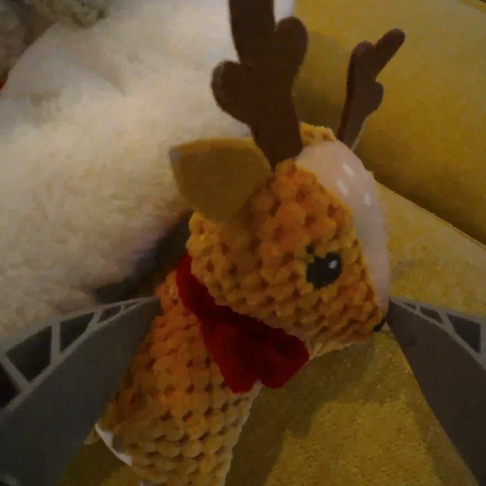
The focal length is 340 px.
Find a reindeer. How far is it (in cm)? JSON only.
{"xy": [278, 284], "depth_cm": 8.6}
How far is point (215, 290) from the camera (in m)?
0.095
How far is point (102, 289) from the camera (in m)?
0.108
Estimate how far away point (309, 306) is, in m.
0.090
